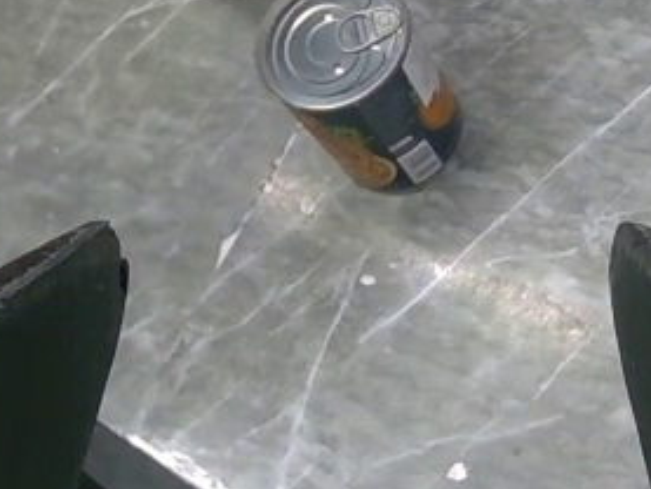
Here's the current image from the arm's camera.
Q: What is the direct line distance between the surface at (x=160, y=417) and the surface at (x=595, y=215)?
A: 25.2 cm or so.
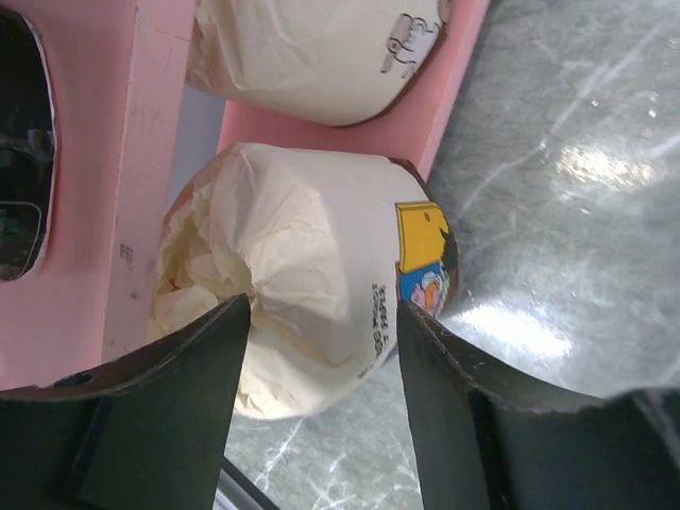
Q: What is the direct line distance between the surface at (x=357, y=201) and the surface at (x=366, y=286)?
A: 3.3 cm or so.
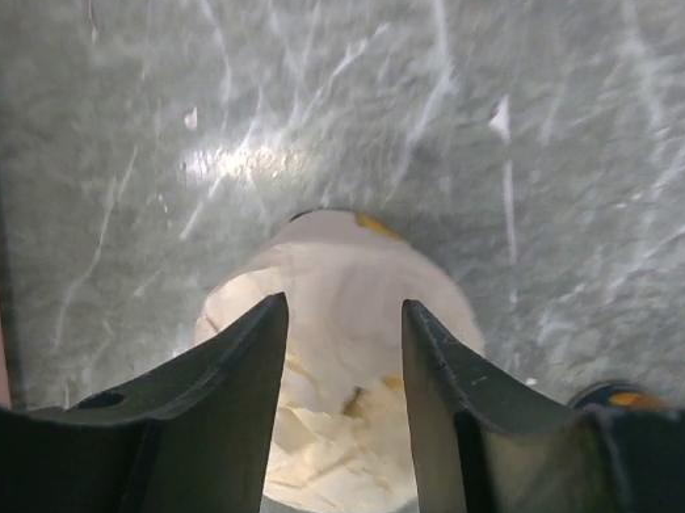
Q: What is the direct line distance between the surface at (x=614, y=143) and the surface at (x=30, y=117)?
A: 33.5 cm or so.
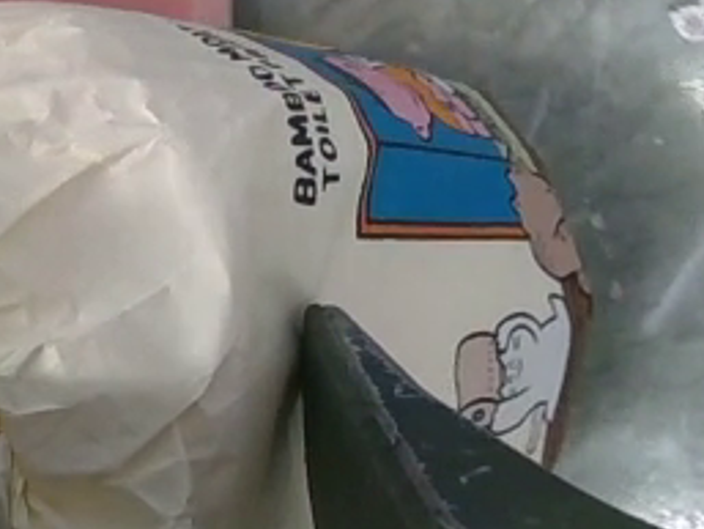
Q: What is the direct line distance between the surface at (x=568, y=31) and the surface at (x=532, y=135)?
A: 2.5 cm or so.
